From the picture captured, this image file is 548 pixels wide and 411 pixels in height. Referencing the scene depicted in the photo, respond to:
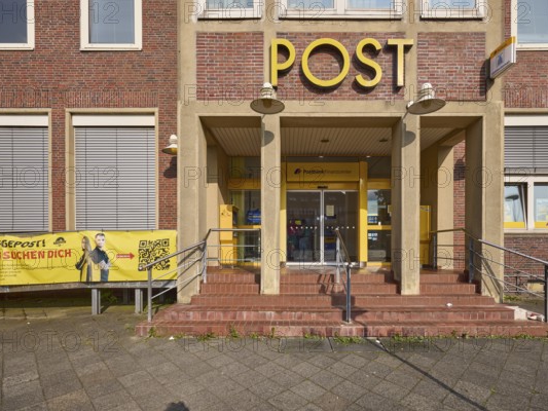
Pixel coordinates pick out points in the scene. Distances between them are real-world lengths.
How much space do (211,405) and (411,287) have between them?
4.00 m

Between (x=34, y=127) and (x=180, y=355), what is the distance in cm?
659

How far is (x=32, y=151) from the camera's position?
721 cm

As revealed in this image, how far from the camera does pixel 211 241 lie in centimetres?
727

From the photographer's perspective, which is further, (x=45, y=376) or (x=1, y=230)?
(x=1, y=230)

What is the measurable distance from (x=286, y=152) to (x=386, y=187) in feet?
9.56

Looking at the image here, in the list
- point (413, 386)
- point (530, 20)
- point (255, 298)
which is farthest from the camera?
point (530, 20)

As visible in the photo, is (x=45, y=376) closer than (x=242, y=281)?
Yes

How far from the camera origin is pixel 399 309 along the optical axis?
502cm

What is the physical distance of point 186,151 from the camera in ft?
18.7

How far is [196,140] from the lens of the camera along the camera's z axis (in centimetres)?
568

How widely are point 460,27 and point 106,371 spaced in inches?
316

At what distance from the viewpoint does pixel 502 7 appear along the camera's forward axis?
5343 mm

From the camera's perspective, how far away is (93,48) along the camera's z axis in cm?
693

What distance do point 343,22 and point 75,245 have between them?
267 inches

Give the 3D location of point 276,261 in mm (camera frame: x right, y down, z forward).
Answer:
(45, 1029, 5432)

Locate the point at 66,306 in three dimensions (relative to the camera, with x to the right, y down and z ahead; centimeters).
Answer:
(-446, 218, 654)

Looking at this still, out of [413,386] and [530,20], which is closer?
[413,386]

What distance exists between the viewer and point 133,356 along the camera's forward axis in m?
4.13

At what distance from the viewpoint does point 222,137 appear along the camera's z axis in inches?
275

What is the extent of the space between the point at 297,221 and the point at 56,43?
713cm

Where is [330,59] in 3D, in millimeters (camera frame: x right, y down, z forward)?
(1087, -2799, 5607)

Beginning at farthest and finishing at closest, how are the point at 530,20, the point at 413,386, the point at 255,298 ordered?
the point at 530,20
the point at 255,298
the point at 413,386
